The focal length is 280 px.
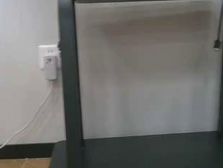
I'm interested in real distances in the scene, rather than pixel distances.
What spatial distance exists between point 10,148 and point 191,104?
72.2 cm

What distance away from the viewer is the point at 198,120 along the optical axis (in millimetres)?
1087

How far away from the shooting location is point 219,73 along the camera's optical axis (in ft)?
3.48

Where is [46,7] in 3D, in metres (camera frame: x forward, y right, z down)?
(0.998, -0.226, -0.263)

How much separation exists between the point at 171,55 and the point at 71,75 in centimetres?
44.7

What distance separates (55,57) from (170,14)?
430mm

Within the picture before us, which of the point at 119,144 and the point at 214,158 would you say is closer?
the point at 214,158

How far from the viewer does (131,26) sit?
101.8 cm

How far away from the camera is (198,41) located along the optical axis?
103.7 centimetres

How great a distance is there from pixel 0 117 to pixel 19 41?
300mm

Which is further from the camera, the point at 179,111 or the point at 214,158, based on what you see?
the point at 179,111

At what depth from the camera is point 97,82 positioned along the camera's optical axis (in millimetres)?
1048

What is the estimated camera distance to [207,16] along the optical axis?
1.02 metres

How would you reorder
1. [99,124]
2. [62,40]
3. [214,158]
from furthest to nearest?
[99,124], [214,158], [62,40]

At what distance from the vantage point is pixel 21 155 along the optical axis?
107.8 cm

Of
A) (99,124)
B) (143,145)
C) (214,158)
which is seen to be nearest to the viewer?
(214,158)

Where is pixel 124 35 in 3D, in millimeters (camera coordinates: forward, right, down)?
(1023, 47, -170)

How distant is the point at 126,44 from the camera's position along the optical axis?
102.8 centimetres

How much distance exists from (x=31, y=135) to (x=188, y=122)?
0.61 m

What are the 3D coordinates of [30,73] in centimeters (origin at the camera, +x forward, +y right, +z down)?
(103.4, -30.0, -3.6)

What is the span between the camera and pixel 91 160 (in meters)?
0.85

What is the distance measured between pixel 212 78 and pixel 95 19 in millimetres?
484

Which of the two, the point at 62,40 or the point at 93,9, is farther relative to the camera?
the point at 93,9
